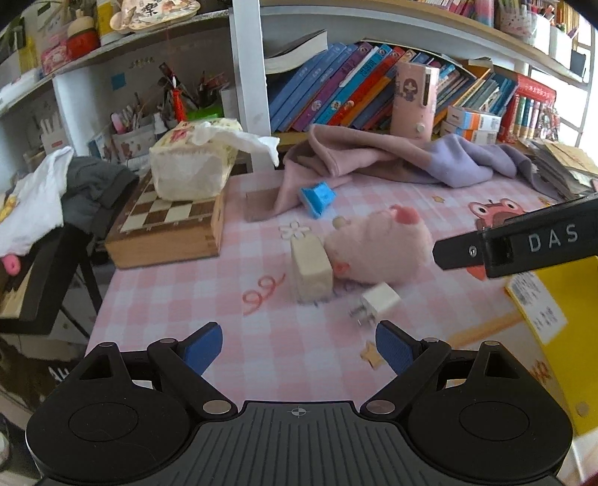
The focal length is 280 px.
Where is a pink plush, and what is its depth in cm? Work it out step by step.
Position in the image: (387, 245)
Opposite edges: (371, 213), (387, 283)
Apparent span = √((387 − 371)² + (283 − 213)²) = 72 px
Real span ≈ 6.8 cm
Depth = focal length × real span ÷ apparent span = 280 × 6.8 ÷ 72 = 26.4 cm
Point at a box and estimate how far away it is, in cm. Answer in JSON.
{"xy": [466, 119], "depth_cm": 45.5}
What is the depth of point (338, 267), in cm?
26.6
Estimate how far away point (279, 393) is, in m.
0.20
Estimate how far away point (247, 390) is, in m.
0.21
